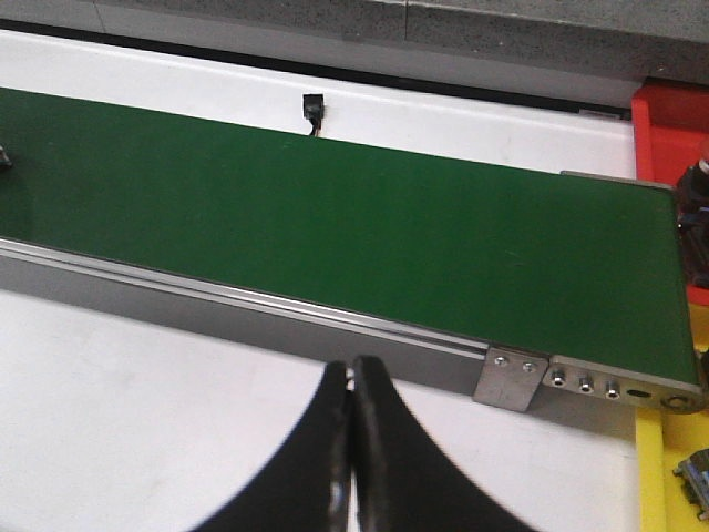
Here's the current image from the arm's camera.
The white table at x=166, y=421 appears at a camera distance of 35.8cm.
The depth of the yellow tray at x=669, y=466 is 32.5cm.
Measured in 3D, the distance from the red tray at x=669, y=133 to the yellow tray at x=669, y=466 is 32.4cm.
